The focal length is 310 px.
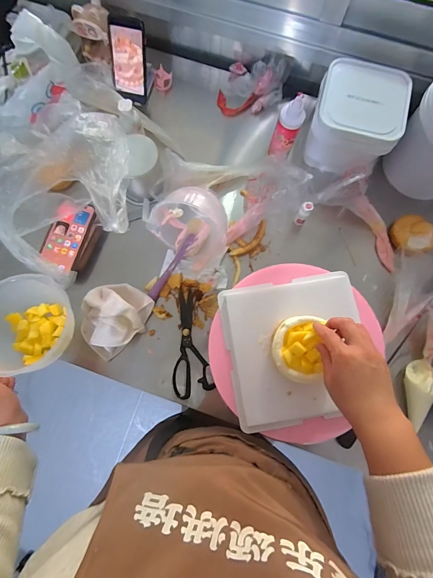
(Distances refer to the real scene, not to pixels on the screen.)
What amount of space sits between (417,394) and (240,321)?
39.0 cm

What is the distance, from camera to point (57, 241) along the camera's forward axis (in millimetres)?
641

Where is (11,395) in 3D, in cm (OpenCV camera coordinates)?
(-29.4, 15.3, 44.8)

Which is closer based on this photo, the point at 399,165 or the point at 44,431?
the point at 399,165

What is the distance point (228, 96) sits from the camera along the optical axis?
74.9cm

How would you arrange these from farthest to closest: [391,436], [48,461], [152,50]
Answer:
[48,461]
[152,50]
[391,436]

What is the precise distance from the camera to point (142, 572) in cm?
23.3

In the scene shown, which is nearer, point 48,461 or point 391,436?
point 391,436

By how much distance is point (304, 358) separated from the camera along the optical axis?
1.515ft

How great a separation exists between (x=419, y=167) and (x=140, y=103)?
64.6 centimetres

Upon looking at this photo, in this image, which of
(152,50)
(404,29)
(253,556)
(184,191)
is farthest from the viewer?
(152,50)

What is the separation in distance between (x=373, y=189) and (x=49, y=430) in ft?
4.741

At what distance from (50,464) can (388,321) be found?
1.352 m

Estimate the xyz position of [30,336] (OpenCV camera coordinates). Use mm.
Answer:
(-317, 81, 530)

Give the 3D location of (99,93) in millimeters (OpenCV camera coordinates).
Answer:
(-272, -457, 727)

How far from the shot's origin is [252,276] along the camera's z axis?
559 mm

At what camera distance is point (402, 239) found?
67.3cm

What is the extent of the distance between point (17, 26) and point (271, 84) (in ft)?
1.724

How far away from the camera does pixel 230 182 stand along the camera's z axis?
73.6cm

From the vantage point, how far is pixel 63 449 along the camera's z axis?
1.270 metres

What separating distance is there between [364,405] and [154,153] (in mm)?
583

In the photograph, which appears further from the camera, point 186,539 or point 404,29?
point 404,29

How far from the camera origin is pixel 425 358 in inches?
24.75
